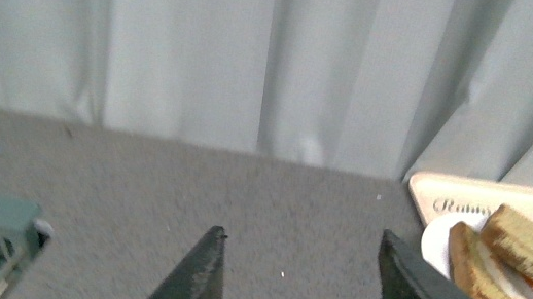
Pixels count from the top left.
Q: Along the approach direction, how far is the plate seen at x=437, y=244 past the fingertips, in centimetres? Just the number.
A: 27.3
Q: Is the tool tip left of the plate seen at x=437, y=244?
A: yes
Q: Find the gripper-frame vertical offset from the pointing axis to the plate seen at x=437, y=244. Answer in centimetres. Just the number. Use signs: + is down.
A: 23.4
